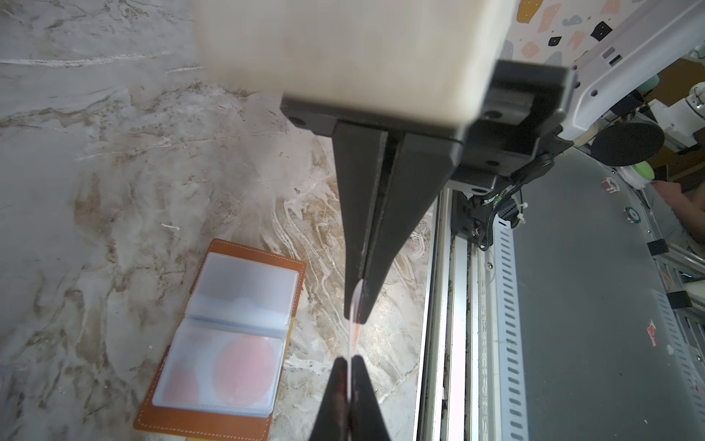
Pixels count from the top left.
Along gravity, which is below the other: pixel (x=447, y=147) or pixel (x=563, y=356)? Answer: pixel (x=563, y=356)
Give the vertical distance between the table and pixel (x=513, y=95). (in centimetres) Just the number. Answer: 24.5
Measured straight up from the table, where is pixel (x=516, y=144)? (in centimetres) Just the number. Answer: 23.1
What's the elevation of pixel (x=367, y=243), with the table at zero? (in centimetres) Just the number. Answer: 19.4
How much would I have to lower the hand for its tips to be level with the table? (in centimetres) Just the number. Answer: 18.0
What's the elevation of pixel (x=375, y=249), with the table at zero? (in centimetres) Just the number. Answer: 19.5
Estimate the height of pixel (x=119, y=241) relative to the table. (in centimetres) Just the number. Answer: 0.0
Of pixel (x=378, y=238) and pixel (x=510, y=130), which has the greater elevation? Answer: pixel (x=510, y=130)
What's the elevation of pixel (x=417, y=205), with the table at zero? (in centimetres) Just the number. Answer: 21.4
